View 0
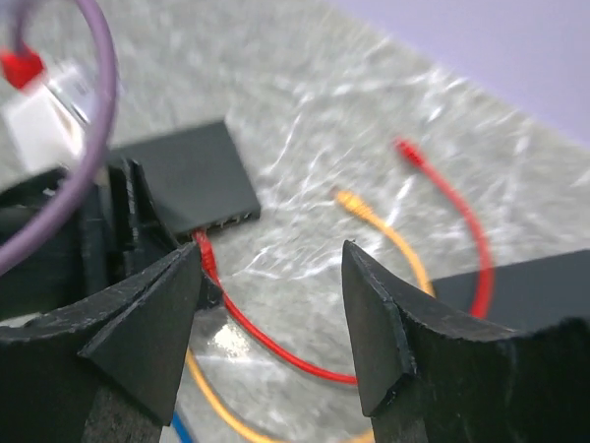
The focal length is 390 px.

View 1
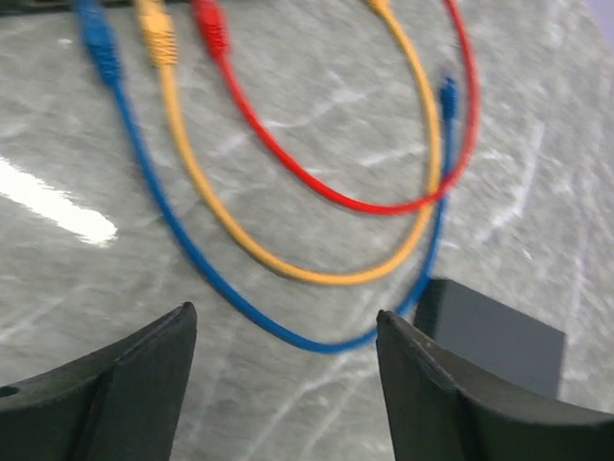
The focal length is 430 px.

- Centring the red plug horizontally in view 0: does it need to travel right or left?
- Right
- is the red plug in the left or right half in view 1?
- Left
